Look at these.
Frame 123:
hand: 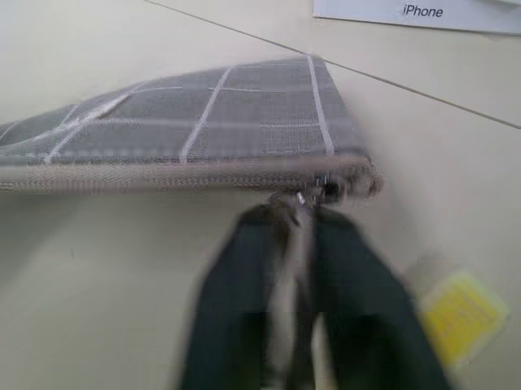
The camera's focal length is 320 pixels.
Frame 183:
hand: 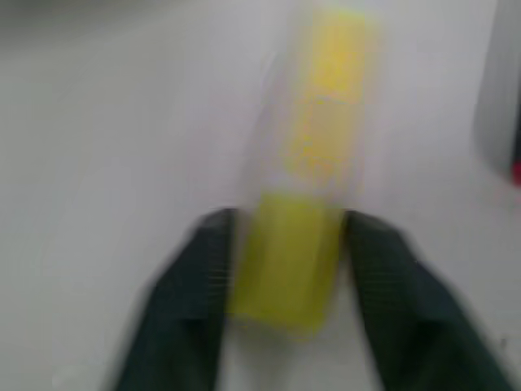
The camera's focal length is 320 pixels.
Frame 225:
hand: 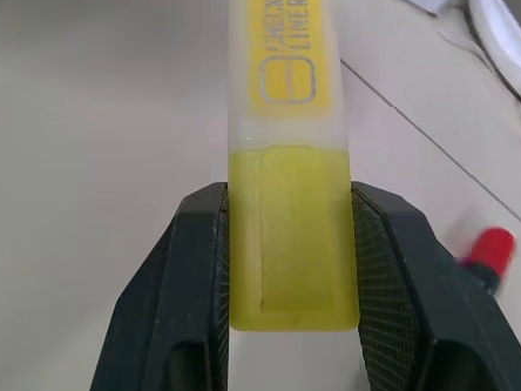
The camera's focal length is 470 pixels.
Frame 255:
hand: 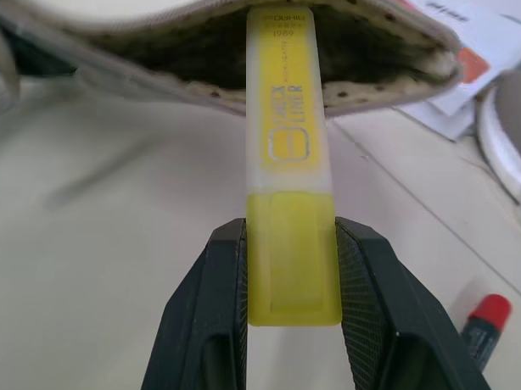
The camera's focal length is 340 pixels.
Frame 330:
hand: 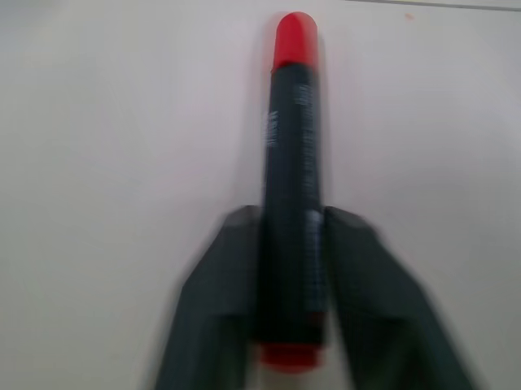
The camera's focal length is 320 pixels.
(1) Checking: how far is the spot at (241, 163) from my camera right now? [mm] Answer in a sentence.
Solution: I'd estimate 116 millimeters.
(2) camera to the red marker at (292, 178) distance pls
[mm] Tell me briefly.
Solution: 94 millimeters or so.
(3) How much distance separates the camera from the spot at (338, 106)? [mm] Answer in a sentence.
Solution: I'd say 125 millimeters.
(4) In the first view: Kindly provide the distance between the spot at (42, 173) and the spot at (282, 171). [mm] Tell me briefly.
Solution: Around 70 millimeters.
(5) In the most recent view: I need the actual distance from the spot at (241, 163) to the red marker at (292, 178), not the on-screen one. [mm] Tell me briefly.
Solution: Around 28 millimeters.
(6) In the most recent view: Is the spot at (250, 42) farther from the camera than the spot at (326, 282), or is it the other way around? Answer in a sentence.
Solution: The spot at (250, 42) is the more distant one.
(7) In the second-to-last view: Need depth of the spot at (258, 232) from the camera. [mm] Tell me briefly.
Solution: About 90 millimeters from the camera.
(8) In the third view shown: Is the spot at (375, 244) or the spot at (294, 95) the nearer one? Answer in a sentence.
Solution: I'd say the spot at (375, 244).
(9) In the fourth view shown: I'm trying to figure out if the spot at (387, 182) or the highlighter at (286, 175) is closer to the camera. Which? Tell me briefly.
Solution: The highlighter at (286, 175), I think.
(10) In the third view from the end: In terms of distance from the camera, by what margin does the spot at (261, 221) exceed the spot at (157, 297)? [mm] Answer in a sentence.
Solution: It's 24 millimeters deeper.
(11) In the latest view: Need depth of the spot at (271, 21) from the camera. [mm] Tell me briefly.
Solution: About 149 millimeters.
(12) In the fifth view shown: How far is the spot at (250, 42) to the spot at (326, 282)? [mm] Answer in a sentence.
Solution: It's about 111 millimeters.
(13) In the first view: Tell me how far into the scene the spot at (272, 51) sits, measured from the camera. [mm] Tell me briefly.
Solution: Estimated at 267 millimeters.
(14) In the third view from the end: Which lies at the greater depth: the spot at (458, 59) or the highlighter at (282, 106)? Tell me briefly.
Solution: Looks like the spot at (458, 59).
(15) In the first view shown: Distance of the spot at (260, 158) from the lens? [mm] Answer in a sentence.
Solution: It's about 82 millimeters away.
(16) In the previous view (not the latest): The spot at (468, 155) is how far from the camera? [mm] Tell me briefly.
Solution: Roughly 335 millimeters from the viewpoint.
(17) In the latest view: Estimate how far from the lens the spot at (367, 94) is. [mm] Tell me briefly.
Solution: Somewhere near 128 millimeters.
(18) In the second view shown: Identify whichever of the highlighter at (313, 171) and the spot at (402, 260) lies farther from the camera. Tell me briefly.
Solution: Probably the highlighter at (313, 171).
